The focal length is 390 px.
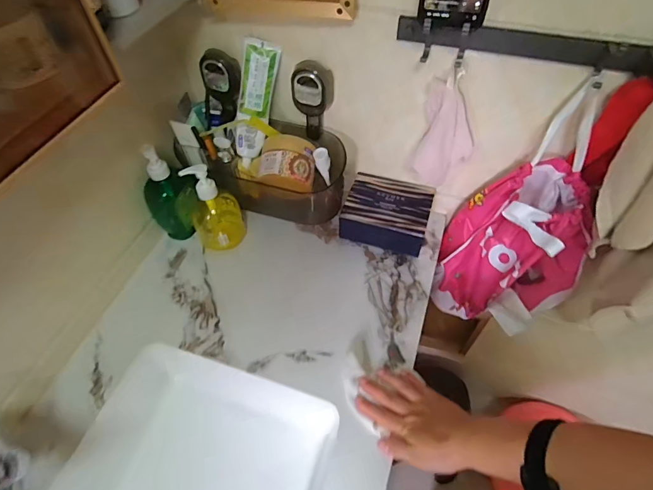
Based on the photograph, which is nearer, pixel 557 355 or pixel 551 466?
pixel 551 466

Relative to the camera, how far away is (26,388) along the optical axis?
0.537 m

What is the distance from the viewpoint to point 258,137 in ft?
2.204

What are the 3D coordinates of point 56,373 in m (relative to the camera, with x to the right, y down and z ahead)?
(-0.392, 0.187, 0.567)

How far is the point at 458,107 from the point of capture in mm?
539

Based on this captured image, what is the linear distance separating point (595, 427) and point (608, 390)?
1.080 m

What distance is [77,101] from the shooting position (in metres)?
0.384

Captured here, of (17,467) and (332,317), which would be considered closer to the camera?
(17,467)

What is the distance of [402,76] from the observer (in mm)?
553

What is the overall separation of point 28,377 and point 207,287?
26.5 cm

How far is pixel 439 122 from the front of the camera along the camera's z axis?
0.561m

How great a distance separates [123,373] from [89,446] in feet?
0.343

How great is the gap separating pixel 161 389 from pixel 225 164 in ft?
1.308

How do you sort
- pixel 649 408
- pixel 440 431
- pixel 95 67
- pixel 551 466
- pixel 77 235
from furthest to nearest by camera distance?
1. pixel 649 408
2. pixel 77 235
3. pixel 440 431
4. pixel 95 67
5. pixel 551 466

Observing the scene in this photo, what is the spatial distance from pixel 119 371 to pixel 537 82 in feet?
2.414

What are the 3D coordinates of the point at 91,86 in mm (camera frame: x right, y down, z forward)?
(-239, -161, 394)

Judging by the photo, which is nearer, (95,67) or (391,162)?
(95,67)

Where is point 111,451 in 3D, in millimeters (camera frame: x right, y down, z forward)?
(-313, 301, 570)

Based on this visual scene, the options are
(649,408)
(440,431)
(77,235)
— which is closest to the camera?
(440,431)

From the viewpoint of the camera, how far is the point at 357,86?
59.4 cm

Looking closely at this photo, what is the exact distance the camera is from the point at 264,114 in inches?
25.49

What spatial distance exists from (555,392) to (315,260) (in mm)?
1081

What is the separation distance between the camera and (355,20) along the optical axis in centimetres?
51.9
